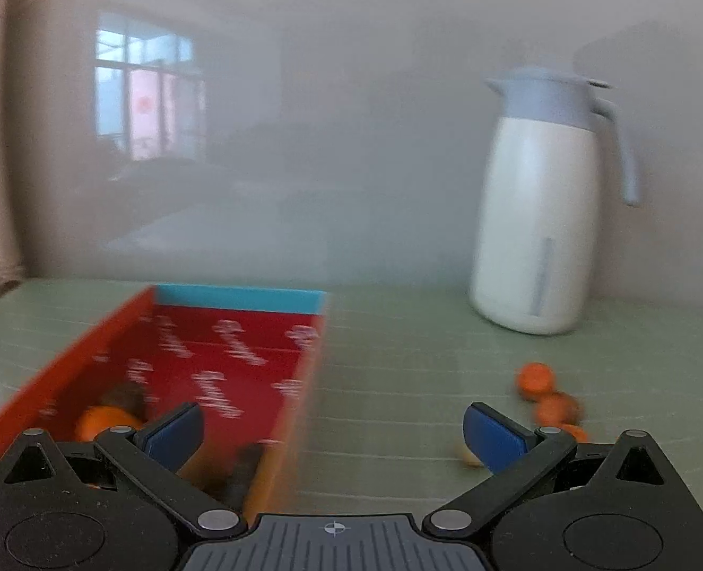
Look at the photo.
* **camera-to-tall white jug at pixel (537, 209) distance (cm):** 33
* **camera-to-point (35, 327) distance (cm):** 36
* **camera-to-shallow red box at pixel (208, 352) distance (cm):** 33
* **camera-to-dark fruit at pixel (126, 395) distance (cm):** 23
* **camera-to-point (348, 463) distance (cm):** 22
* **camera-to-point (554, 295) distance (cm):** 35
